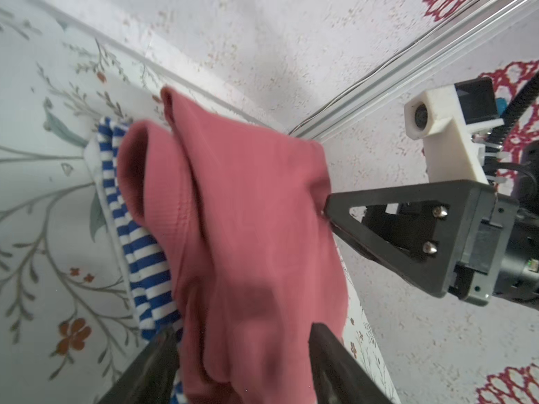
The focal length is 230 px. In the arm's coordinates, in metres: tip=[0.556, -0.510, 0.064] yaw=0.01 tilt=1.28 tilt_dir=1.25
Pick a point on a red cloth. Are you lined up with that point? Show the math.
Red cloth: at (241, 180)
Where the gripper would land if lowered straight down: (176, 353)
Error right in the picture ≈ -0.015 m, after correcting for the viewing angle (in raw pixels, the point is right of the landing spot)
Error up in the picture ≈ 0.065 m
Picture right, in the arm's axes = (cos(yaw), sin(yaw)) = (cos(0.01), sin(0.01)) = (1.000, 0.010)
Picture up, in the arm's axes = (-sin(yaw), cos(yaw)) = (-0.010, 1.000)
Move = error right × picture right + error up × picture up = -0.015 × (1.000, 0.010) + 0.065 × (-0.010, 1.000) = (-0.016, 0.065) m
New position = tip + move = (0.556, -0.510) + (-0.016, 0.065) = (0.540, -0.445) m
Distance to move = √((-0.016)² + 0.065²) = 0.067 m
Lined up (within 0.02 m)? 0.067 ≥ 0.02, so no
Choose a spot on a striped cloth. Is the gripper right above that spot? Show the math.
Striped cloth: at (156, 308)
Where the gripper would land if lowered straight down: (176, 353)
Error right in the picture ≈ -0.027 m
Error up in the picture ≈ 0.011 m
Picture right, in the arm's axes = (cos(yaw), sin(yaw)) = (cos(0.01), sin(0.01)) = (1.000, 0.010)
Picture up, in the arm's axes = (-sin(yaw), cos(yaw)) = (-0.010, 1.000)
Move = error right × picture right + error up × picture up = -0.027 × (1.000, 0.010) + 0.011 × (-0.010, 1.000) = (-0.027, 0.011) m
New position = tip + move = (0.556, -0.510) + (-0.027, 0.011) = (0.529, -0.499) m
Distance to move = √((-0.027)² + 0.011²) = 0.029 m
Lined up (within 0.02 m)? 0.029 ≥ 0.02, so no
